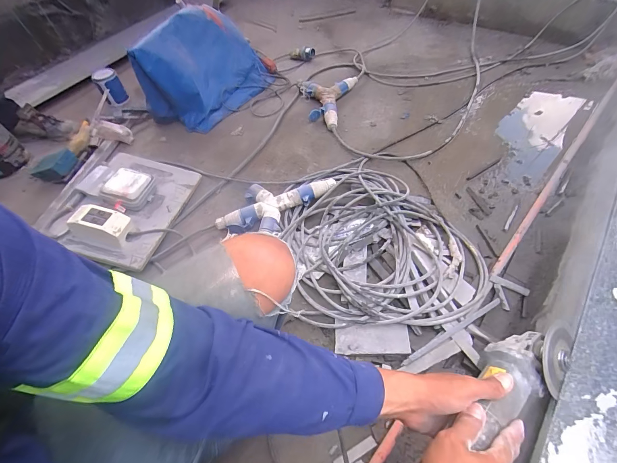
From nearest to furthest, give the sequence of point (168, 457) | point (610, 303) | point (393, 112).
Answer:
point (168, 457) < point (610, 303) < point (393, 112)

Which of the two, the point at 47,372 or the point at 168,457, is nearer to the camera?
the point at 47,372

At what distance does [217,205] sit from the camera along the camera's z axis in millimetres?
1016

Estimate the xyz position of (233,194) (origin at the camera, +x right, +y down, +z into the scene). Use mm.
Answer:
(-247, -124, 1022)

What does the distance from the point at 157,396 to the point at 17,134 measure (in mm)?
1512

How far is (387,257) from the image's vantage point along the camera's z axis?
32.45 inches

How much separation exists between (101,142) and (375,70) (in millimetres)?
1191

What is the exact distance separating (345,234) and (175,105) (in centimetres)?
87.0

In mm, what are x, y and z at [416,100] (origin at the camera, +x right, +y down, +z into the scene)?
(441, -535, 1262)

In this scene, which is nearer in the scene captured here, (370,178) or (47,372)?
(47,372)

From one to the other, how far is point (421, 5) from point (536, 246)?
5.119 ft

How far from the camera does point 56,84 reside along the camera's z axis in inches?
60.93

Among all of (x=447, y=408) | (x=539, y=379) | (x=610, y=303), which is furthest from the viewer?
(x=610, y=303)

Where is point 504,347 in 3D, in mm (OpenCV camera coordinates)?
(286, 169, 449)

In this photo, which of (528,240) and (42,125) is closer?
(528,240)

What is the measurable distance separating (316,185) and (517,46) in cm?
131.2

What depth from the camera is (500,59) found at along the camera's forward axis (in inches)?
57.15

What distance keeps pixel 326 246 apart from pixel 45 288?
2.146ft

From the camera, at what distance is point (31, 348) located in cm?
19.8

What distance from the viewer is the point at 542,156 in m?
1.042

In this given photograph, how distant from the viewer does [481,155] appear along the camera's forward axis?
1.047 meters

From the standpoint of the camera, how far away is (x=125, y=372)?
234 millimetres

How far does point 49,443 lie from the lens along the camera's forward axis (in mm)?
305
